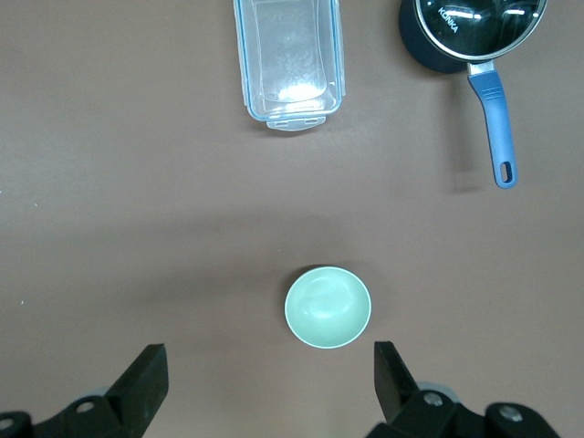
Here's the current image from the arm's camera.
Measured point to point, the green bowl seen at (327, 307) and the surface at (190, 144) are 34.8 cm apart.
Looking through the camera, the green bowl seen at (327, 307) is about 59.5 cm away.
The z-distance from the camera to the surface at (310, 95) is 48.9 cm.
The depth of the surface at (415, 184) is 57.1 cm.
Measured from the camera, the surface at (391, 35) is 53.5 cm away.
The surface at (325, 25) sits 47.6 cm from the camera.
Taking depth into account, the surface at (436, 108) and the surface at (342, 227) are 23.9 cm apart.
